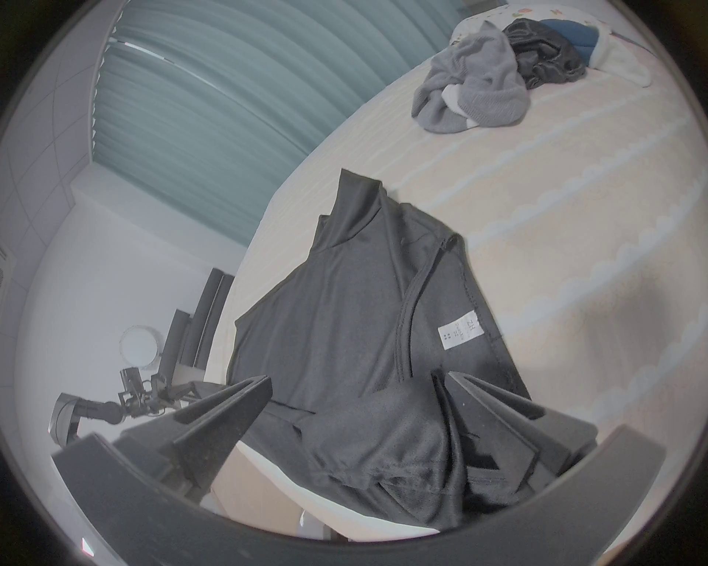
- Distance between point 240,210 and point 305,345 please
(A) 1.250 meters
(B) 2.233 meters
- B
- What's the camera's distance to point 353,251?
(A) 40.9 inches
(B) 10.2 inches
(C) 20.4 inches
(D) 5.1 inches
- B
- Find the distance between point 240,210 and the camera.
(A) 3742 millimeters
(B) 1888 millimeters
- B
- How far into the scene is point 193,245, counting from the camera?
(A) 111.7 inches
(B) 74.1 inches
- B
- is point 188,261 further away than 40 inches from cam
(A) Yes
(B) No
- A
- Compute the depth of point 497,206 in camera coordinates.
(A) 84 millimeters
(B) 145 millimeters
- B
